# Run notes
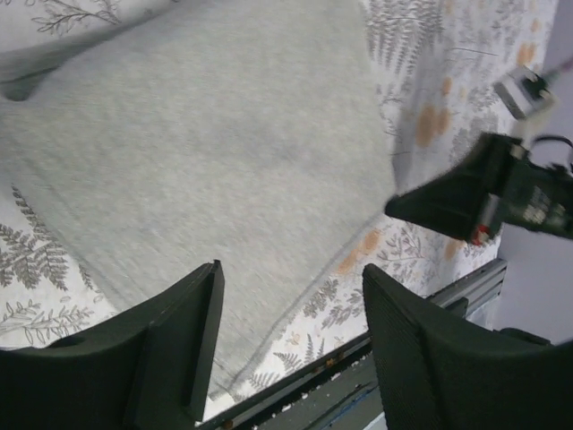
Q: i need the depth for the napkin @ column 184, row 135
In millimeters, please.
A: 228 mm
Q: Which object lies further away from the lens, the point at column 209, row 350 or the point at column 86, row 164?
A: The point at column 86, row 164
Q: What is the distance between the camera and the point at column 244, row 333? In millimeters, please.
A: 306 mm
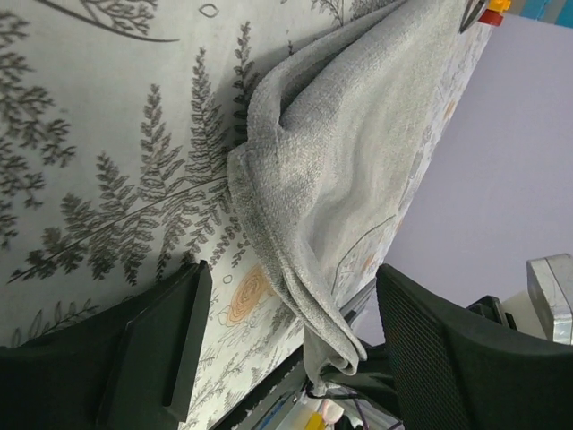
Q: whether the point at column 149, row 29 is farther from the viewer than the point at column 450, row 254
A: No
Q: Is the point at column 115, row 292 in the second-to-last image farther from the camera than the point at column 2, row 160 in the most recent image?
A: Yes
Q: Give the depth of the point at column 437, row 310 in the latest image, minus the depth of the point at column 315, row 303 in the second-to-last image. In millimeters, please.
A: -268 mm
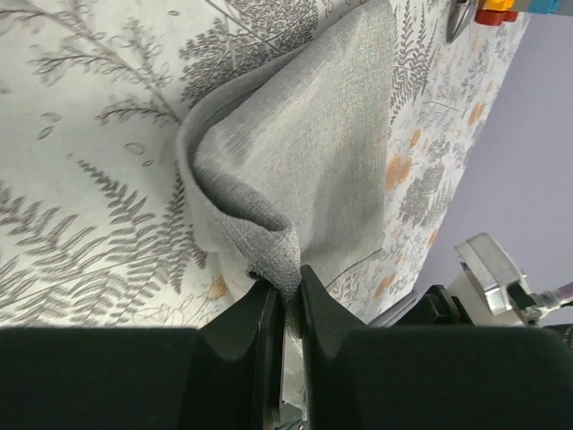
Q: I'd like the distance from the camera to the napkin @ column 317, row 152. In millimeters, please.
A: 254 mm
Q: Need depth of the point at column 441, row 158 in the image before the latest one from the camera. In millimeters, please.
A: 812 mm
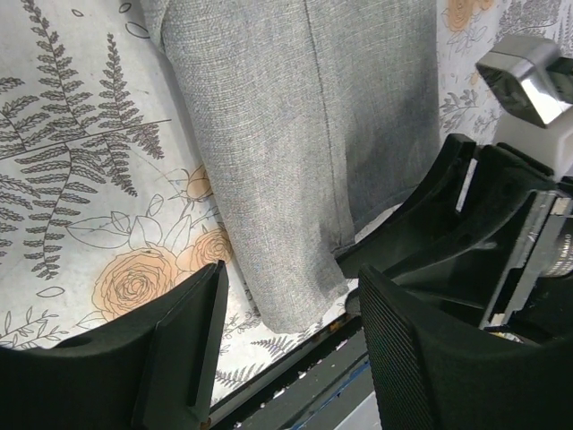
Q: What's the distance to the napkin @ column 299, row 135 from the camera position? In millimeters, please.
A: 196 mm
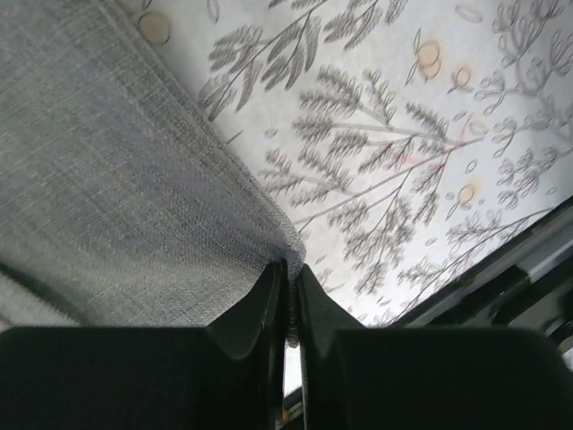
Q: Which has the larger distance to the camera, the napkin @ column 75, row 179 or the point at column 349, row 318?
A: The napkin @ column 75, row 179
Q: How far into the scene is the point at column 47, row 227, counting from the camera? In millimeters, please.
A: 129 mm
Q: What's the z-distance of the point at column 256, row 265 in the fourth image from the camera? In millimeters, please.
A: 203 mm
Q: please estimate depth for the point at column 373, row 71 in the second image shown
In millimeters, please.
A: 168 mm
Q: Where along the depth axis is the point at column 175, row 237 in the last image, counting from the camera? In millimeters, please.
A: 142 mm
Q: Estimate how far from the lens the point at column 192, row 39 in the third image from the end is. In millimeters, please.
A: 157 mm
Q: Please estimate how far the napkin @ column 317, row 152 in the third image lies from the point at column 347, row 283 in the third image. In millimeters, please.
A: 220 mm
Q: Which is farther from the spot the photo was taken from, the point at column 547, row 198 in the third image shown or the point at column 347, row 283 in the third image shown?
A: The point at column 547, row 198 in the third image shown
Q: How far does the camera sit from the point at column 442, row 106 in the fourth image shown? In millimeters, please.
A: 312 mm
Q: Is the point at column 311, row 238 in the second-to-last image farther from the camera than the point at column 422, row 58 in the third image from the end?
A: No
